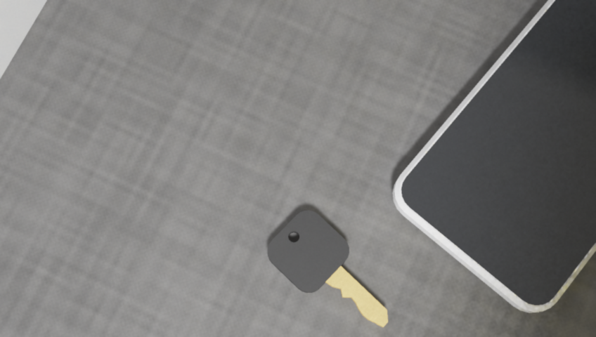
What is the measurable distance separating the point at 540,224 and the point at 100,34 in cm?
17.6

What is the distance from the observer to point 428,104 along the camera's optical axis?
287mm

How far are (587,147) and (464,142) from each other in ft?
0.145

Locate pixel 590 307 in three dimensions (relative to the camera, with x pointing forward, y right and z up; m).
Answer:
(0.270, 0.103, -0.049)

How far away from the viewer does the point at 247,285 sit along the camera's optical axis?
0.270m

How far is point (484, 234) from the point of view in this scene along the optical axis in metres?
0.267

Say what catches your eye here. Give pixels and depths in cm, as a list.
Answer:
- key (320, 262): 26.8 cm

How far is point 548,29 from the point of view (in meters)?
0.286

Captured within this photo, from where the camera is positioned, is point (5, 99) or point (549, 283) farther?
point (5, 99)

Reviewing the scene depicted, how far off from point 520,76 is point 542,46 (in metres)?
0.015

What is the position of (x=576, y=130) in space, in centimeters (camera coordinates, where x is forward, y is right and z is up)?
(27.7, 10.0, 1.4)

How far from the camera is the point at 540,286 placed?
0.263m

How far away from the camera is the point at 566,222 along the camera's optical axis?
0.882ft

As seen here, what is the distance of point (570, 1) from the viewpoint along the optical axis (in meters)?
0.289

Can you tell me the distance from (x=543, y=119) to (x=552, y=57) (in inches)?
0.96

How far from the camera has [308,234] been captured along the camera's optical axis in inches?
10.65
